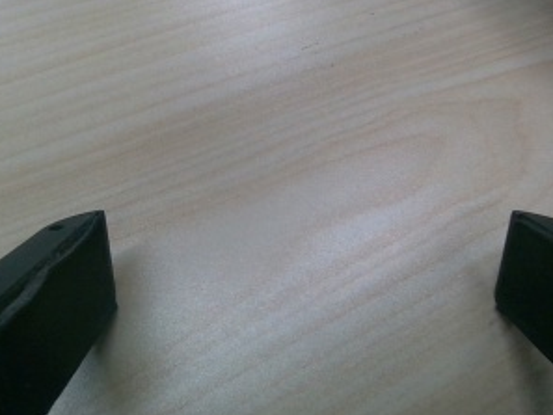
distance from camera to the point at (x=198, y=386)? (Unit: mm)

roughly 90 millimetres

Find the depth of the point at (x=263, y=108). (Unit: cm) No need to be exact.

roughly 12 centimetres

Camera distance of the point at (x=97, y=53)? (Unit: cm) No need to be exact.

roughly 13 centimetres

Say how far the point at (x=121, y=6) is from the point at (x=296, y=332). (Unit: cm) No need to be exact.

roughly 13 centimetres

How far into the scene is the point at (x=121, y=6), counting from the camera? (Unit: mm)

roughly 145 millimetres

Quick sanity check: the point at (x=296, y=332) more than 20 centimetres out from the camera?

no

